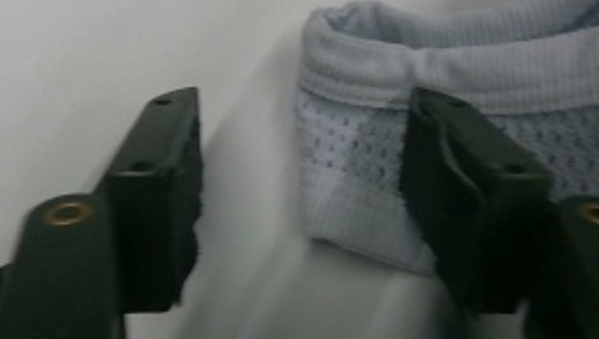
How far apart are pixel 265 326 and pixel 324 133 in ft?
0.133

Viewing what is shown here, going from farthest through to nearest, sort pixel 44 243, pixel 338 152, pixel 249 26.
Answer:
pixel 249 26 → pixel 338 152 → pixel 44 243

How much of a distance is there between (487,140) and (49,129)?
0.296ft

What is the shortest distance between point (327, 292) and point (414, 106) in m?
0.041

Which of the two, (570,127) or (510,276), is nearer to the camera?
(510,276)

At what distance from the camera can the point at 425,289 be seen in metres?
0.104

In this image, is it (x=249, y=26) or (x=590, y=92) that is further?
(x=249, y=26)

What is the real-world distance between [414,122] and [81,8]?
0.279 feet

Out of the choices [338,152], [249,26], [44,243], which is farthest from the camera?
[249,26]

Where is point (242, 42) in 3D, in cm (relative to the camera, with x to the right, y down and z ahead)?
(-1.4, -3.1, 12.0)

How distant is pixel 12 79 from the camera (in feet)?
0.363

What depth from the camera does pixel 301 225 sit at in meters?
0.106

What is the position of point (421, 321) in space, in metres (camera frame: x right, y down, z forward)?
(0.025, 0.031, 0.104)

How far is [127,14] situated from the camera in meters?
0.119

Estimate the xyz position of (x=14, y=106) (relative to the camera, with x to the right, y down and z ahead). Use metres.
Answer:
(-0.065, -0.014, 0.109)

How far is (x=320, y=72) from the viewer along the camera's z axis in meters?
0.102

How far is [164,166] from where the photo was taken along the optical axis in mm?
73

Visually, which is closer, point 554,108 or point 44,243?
point 44,243

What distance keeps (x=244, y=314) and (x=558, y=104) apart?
0.248 ft

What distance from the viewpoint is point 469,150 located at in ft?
0.258

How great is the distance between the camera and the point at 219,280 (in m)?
0.102

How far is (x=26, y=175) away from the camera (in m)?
0.104

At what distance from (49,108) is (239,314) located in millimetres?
63
